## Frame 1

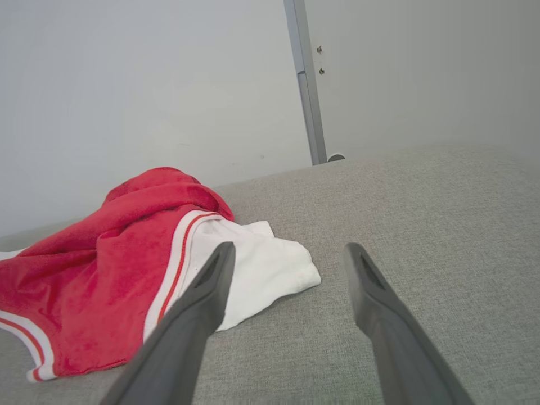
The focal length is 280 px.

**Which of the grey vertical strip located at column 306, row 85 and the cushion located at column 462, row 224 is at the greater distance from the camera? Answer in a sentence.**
The grey vertical strip lies farther out.

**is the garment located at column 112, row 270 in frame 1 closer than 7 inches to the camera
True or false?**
false

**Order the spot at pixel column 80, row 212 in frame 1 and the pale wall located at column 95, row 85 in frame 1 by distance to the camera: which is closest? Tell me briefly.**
the pale wall located at column 95, row 85 in frame 1

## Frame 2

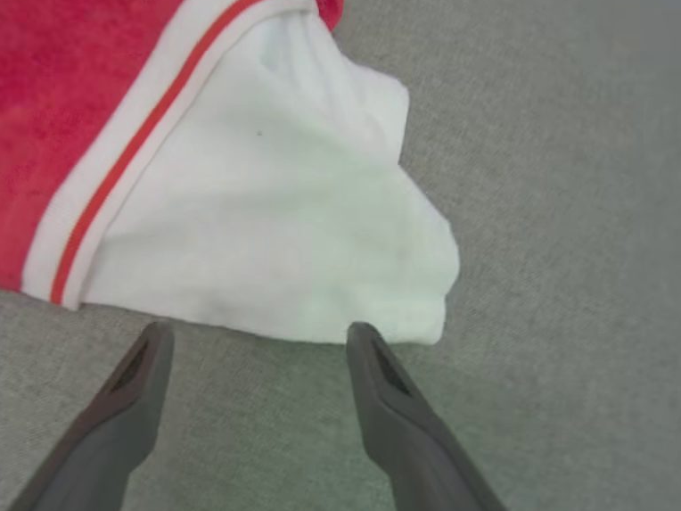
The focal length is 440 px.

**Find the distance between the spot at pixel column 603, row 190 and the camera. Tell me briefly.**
Close to 8.0 inches.

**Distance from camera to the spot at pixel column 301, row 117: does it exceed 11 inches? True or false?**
false

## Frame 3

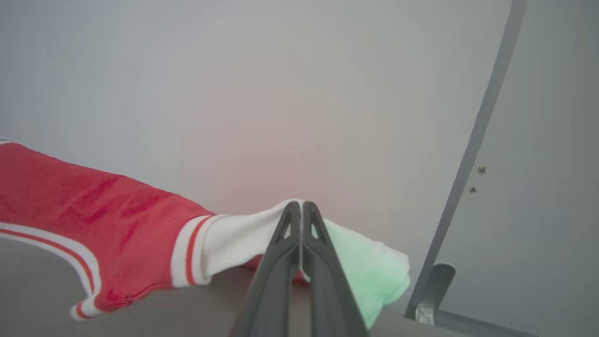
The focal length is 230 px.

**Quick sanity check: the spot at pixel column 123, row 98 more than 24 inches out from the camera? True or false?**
false

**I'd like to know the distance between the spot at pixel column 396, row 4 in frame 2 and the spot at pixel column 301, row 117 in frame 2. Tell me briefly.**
Roughly 4.0 inches in a straight line.

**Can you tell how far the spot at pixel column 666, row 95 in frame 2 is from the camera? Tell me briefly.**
Looks like 9.5 inches.

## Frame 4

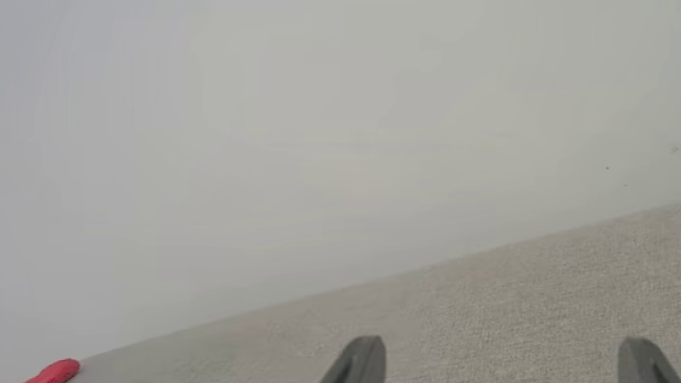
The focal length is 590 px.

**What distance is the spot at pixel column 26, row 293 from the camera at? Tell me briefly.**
Around 34.0 inches.

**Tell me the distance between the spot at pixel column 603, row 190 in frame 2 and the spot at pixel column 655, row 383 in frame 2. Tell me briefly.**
Close to 3.1 inches.

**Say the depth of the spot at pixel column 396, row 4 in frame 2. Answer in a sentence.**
It's about 7.8 inches away.

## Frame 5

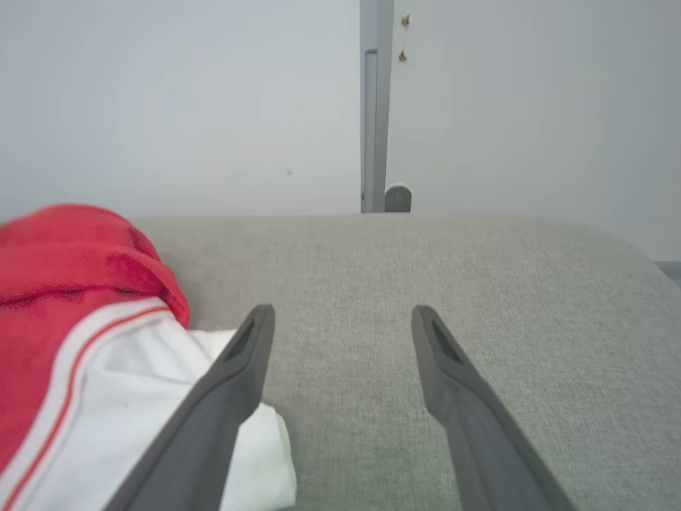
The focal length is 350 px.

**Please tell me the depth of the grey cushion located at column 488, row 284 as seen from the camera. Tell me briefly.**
Depth: 9.8 inches.

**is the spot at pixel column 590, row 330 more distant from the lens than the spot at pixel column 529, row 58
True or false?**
false

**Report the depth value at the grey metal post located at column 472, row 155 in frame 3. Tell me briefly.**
Roughly 13.9 inches from the viewpoint.

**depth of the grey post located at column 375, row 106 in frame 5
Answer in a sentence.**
I'd estimate 18.2 inches.

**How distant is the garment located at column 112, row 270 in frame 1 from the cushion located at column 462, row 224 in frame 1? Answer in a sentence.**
They're about 11.6 inches apart.

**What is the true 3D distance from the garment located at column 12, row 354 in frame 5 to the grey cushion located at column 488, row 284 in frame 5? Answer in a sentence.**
I'd say 11.0 inches.

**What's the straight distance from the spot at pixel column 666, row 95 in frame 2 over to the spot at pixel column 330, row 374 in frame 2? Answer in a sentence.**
That's roughly 8.6 inches.

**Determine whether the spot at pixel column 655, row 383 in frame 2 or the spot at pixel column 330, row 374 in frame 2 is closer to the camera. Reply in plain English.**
The spot at pixel column 330, row 374 in frame 2, I think.

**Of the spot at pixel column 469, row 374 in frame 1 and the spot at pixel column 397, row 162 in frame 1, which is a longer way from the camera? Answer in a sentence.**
I think the spot at pixel column 397, row 162 in frame 1.

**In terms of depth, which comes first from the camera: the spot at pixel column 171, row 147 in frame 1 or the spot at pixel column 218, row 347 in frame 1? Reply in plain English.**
The spot at pixel column 218, row 347 in frame 1, by the look of it.

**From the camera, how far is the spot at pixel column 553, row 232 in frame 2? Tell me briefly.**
7.4 inches from the camera.

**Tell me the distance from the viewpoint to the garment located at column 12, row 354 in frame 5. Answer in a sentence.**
Its depth is about 6.5 inches.

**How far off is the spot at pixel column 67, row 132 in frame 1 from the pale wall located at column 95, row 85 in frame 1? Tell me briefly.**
~4.5 inches

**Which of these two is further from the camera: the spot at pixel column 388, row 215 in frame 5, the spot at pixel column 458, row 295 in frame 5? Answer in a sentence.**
The spot at pixel column 388, row 215 in frame 5 is farther.

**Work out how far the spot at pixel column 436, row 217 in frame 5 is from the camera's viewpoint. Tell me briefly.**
Around 12.7 inches.

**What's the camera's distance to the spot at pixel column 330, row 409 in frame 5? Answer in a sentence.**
It's roughly 7.2 inches from the lens.

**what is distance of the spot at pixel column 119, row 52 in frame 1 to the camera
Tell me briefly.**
Close to 18.7 inches.

